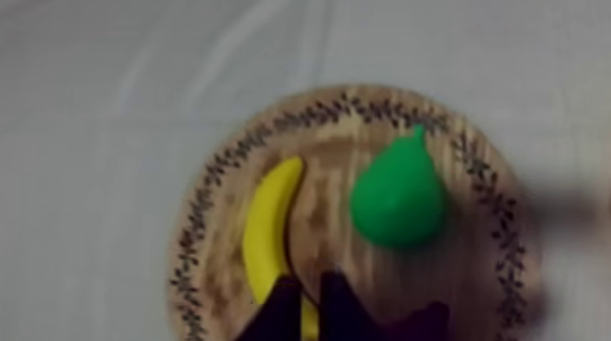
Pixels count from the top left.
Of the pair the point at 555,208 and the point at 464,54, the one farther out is the point at 464,54.
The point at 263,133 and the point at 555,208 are 25 cm apart.
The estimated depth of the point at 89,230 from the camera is 50 cm.
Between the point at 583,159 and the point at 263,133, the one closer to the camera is the point at 583,159.
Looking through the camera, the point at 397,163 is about 34 cm away.
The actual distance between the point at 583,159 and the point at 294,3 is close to 30 cm.
